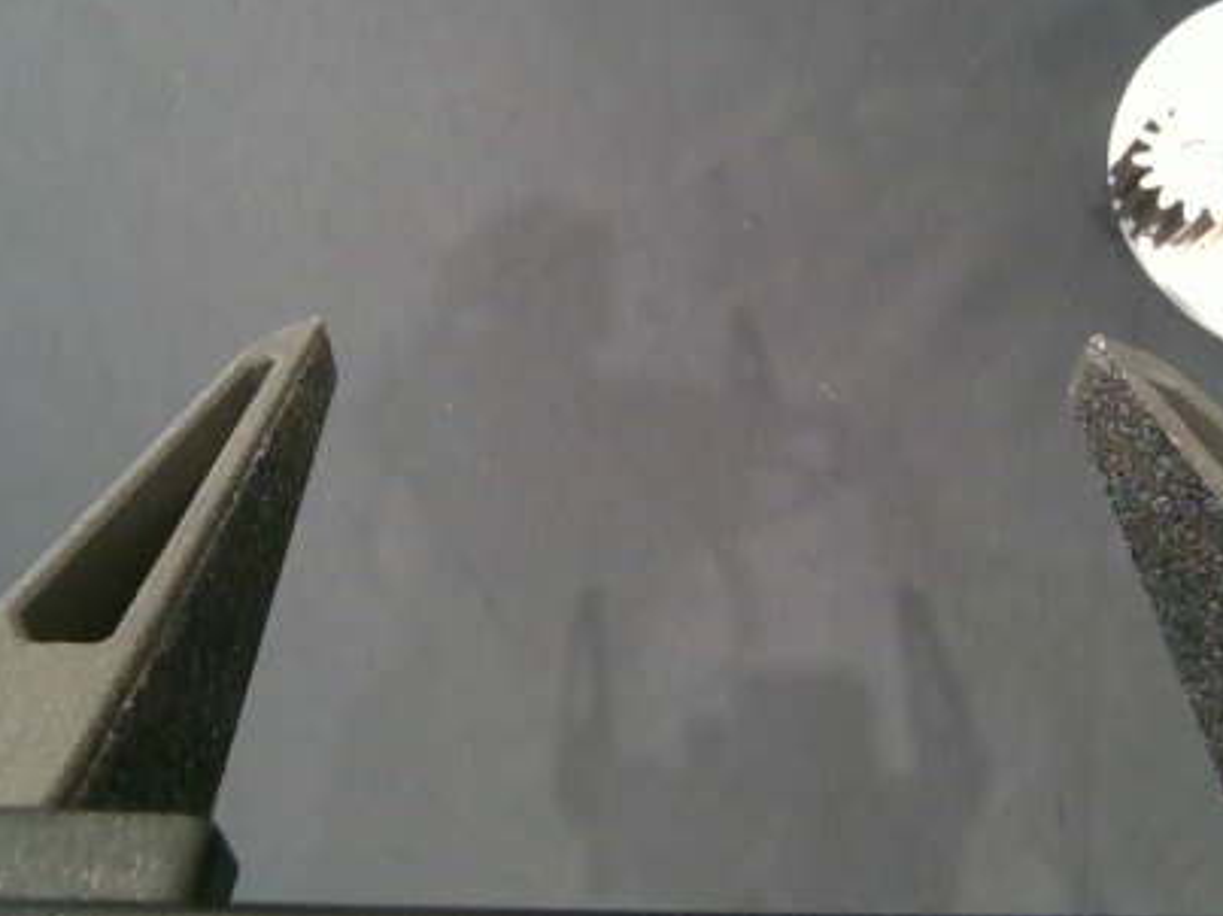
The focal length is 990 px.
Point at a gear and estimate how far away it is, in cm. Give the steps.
Position in the image: (1191, 180)
Edges: (1173, 243), (1204, 138)
Apparent size = √((1204 − 1173)² + (243 − 138)²) = 109 px
True size ≈ 3.3 cm
Distance = focal length × true size / apparent size = 990 × 3.3 / 109 = 30.0 cm
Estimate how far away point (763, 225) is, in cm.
34.8
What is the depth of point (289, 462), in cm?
11.0
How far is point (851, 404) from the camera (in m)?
0.331
